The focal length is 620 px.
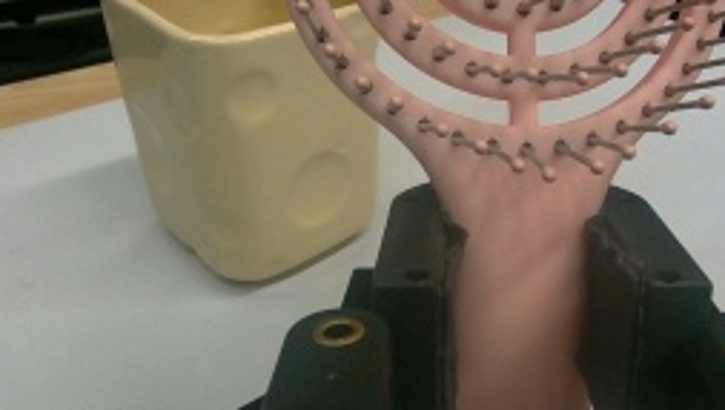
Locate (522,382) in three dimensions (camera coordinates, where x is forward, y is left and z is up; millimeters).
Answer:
(84, -22, -25)

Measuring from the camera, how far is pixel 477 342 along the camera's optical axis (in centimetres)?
8.8

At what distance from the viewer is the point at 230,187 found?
0.23m

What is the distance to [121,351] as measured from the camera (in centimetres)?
24.5

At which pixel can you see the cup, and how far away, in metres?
[236,116], 0.217 metres

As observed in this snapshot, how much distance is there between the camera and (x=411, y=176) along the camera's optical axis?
1.103 feet

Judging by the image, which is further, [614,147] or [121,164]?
[121,164]

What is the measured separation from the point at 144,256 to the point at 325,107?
0.366ft

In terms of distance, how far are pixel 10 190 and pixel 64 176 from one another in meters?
0.02

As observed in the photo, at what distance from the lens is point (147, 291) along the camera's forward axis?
0.886 ft

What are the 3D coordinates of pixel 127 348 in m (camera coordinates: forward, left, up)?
(0.246, 0.086, -0.054)

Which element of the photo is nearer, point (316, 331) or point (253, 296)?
point (316, 331)

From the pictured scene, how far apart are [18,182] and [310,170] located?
170 mm

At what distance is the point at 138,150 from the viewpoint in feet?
0.90

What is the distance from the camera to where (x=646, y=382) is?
7.0cm

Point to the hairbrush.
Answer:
(520, 144)

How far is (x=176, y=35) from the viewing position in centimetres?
20.6

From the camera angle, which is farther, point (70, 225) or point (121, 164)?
point (121, 164)

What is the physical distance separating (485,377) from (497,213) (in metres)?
0.02
